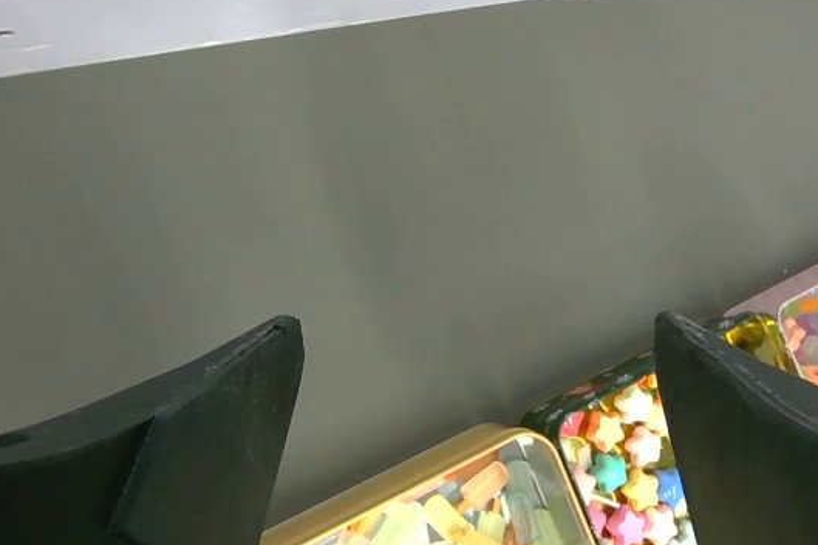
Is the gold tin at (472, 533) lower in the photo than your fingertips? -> Yes.
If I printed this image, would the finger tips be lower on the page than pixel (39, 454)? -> No.
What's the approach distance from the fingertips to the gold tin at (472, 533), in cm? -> Around 1.5cm forward.
